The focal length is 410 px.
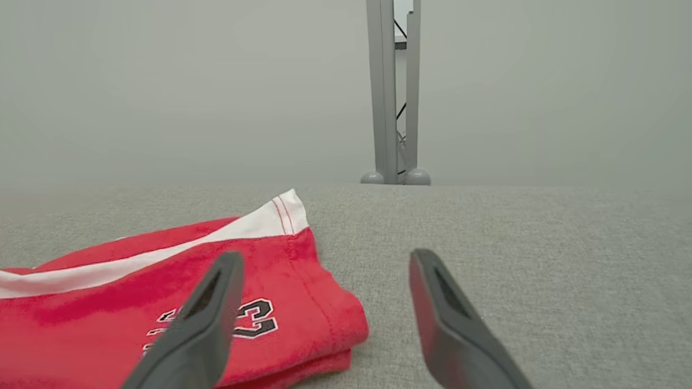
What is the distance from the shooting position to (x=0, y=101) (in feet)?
2.389

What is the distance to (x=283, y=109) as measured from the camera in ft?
2.132

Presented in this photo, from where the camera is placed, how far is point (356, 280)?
0.811 ft

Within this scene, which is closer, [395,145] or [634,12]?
[634,12]

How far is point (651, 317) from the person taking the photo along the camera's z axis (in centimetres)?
21.0

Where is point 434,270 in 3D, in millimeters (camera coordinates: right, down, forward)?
(21, 18, 98)

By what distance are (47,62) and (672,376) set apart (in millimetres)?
872

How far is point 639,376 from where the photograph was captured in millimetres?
180

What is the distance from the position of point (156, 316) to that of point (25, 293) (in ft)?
0.274

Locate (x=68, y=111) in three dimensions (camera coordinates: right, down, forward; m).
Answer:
(-0.497, -0.150, 0.714)

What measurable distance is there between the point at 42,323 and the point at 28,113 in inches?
28.01

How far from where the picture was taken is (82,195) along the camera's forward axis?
40.7cm

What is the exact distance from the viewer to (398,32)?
0.581 m

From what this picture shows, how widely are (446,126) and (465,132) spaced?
2.9 cm

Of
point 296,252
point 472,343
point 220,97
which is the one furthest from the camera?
point 220,97

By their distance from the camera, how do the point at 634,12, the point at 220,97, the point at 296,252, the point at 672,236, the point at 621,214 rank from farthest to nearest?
the point at 220,97, the point at 634,12, the point at 621,214, the point at 672,236, the point at 296,252

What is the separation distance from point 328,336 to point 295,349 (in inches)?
0.63

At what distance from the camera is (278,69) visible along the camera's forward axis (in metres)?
0.622

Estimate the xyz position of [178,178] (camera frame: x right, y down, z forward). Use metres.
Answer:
(-0.310, -0.030, 0.744)

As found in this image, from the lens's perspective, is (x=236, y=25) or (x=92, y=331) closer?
(x=92, y=331)

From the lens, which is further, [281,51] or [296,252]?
[281,51]

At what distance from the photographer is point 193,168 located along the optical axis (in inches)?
28.66

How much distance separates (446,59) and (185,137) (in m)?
0.438
